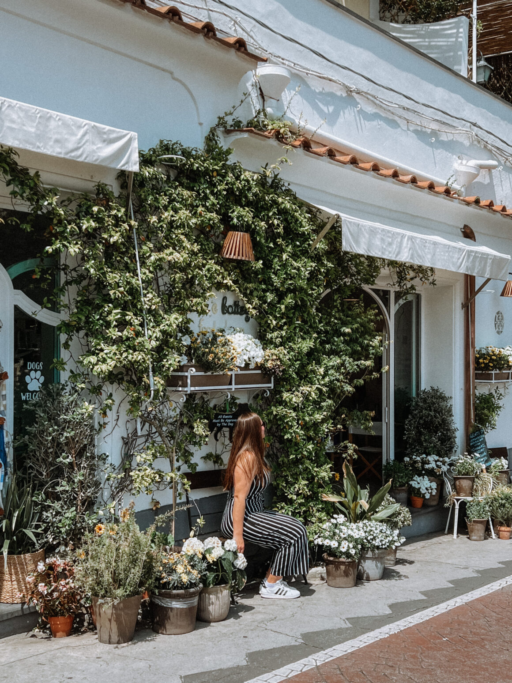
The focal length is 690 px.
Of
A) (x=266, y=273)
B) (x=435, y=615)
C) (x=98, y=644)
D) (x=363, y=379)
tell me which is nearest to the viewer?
(x=98, y=644)

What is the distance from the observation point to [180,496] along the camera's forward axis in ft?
19.7

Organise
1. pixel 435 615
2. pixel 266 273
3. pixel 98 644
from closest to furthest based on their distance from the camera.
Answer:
pixel 98 644, pixel 435 615, pixel 266 273

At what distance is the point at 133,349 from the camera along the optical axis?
5520 mm

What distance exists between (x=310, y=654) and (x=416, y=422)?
212 inches

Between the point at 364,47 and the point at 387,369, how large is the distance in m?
4.44

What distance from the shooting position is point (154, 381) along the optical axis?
557 cm

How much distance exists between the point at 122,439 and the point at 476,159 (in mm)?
7854

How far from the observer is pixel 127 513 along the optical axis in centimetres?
532

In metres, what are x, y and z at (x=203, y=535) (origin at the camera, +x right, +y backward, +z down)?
(-0.49, -6.43, 1.82)

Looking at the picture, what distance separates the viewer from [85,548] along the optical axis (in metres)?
4.96

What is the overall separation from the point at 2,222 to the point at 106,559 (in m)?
2.58

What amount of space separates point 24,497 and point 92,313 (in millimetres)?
1484

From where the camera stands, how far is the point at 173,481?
5922mm

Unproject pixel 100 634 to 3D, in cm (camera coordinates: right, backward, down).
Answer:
(-109, -481, 205)

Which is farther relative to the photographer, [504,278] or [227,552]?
[504,278]

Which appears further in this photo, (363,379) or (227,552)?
(363,379)

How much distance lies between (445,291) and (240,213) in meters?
4.81

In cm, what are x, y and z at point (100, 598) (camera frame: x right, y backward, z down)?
(-108, -478, 179)

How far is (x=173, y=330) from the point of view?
18.7 ft

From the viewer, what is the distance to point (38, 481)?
529 cm

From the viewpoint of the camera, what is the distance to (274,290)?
6.90 meters

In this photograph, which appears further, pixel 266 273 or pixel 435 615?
pixel 266 273
